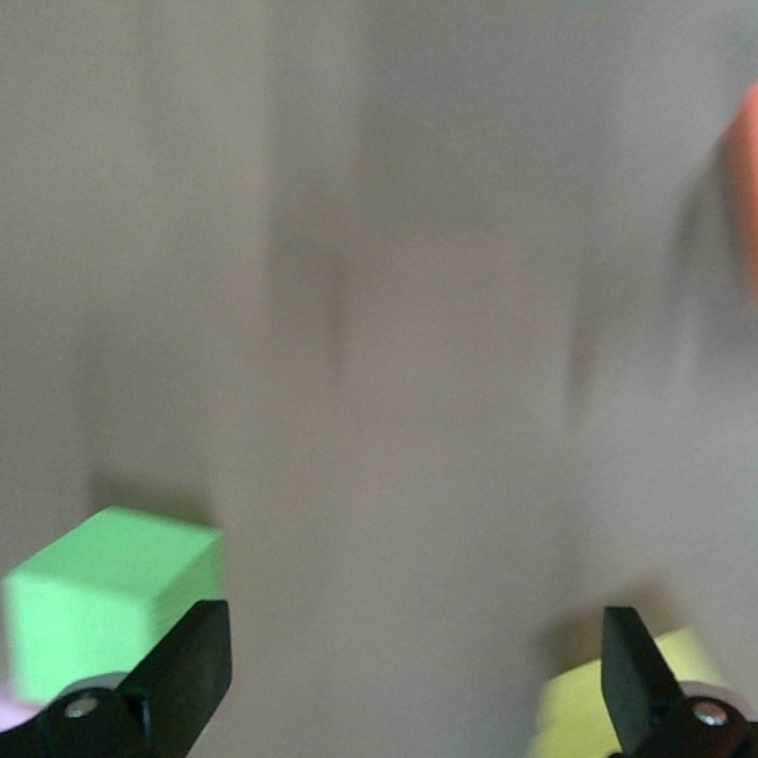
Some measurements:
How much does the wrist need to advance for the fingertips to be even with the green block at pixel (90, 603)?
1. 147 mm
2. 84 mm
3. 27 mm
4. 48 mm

2

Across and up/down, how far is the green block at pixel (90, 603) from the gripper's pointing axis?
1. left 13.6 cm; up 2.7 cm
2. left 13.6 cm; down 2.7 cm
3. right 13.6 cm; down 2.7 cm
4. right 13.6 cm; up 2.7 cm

2

